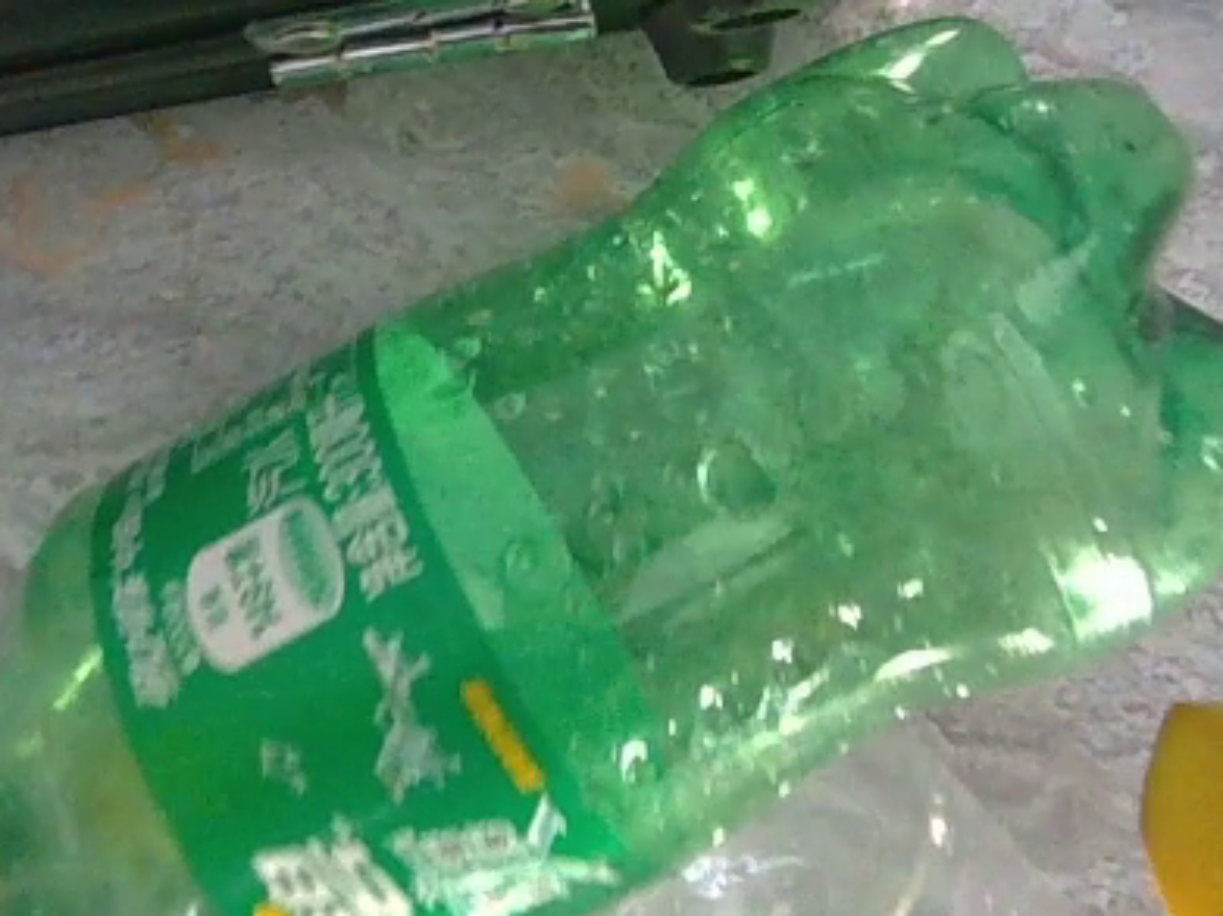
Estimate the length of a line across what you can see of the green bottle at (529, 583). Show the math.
Actual span ≈ 5.3 cm
Edge pixels: (393, 324), (677, 864)
Apparent span = √((677 − 393)² + (864 − 324)²) = 610 px
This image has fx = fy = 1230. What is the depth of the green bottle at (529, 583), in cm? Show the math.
Depth = focal length × actual span / apparent span = 1230 × 5.3 / 610 = 10.7 cm
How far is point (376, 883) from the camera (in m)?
0.099
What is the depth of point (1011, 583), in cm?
10.1
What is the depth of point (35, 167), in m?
0.161
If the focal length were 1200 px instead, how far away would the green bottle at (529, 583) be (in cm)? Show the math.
Depth = focal length × actual span / apparent span = 1200 × 5.3 / 610 = 10.4 cm
